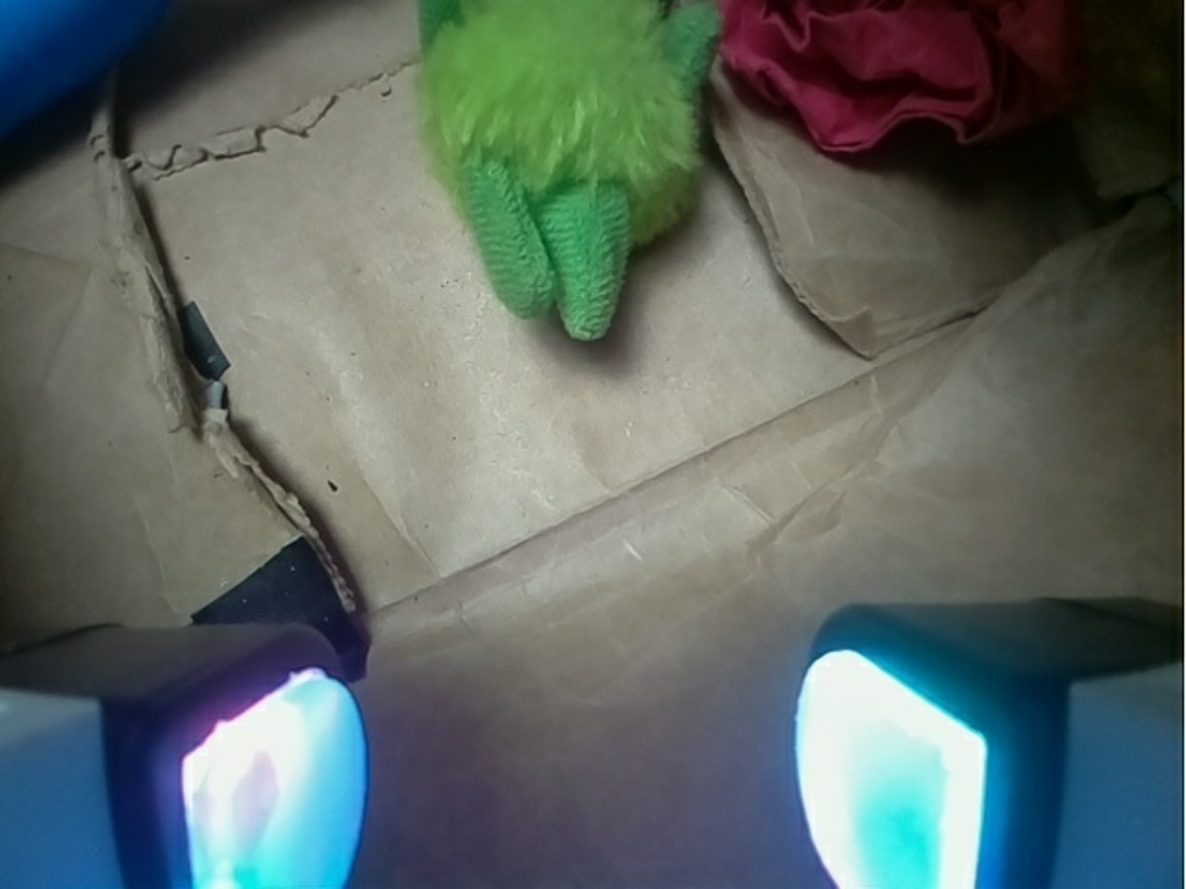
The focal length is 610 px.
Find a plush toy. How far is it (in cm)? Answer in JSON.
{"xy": [556, 141], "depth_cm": 8.4}
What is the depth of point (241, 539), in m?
0.104
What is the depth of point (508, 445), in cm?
10.7
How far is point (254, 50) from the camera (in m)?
0.113
